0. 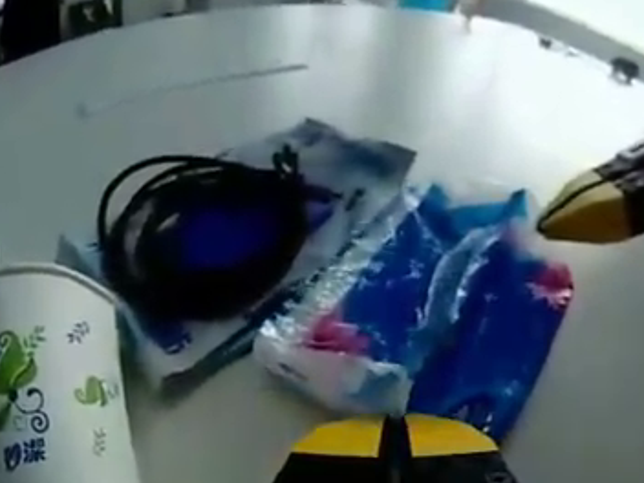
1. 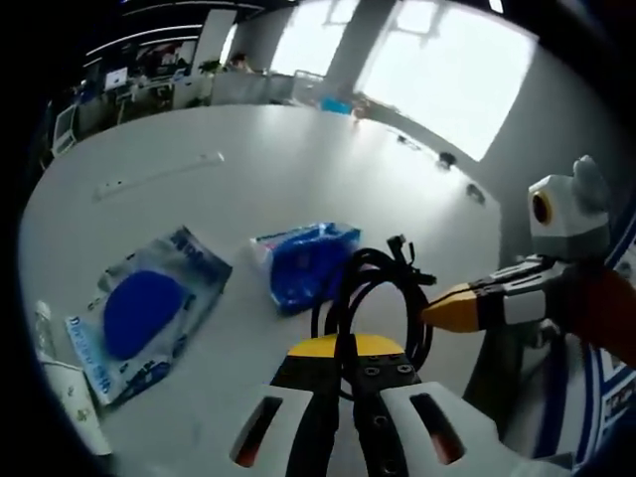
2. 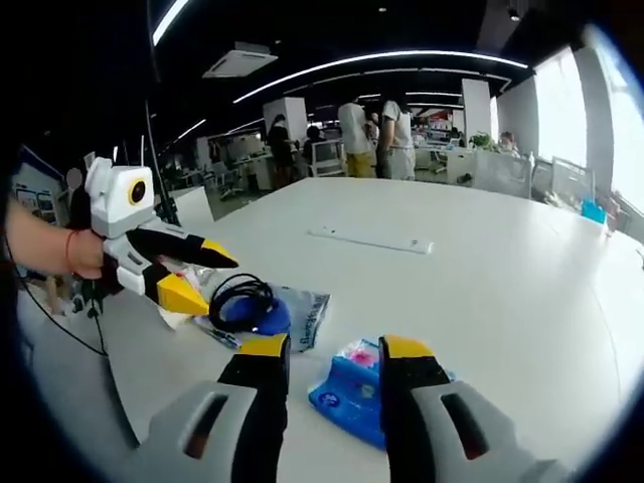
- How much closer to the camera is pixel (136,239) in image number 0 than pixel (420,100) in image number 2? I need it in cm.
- 412.2 cm
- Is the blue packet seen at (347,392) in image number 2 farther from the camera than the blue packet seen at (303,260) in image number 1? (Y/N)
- N
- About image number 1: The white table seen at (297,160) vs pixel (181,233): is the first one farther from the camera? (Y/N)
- Y
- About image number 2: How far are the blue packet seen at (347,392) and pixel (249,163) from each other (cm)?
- 488.5 cm
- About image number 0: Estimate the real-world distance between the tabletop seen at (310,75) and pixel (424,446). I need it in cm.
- 44.6 cm
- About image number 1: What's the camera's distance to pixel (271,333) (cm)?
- 18.3 cm
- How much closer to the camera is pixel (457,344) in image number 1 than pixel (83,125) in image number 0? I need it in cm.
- 9.1 cm
